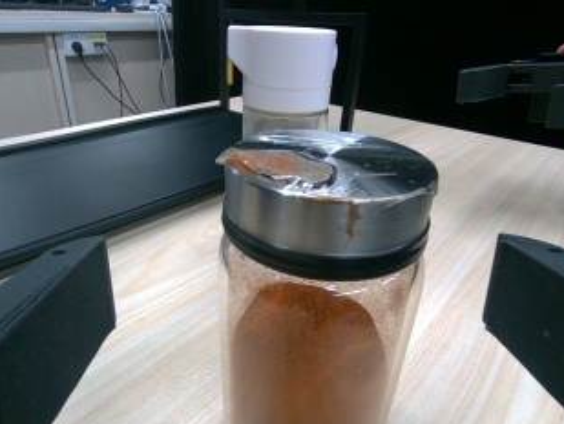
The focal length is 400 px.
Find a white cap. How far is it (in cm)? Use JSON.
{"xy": [283, 55], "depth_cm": 22.9}
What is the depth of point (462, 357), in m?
0.193
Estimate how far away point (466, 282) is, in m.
0.247
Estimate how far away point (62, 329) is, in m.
0.074
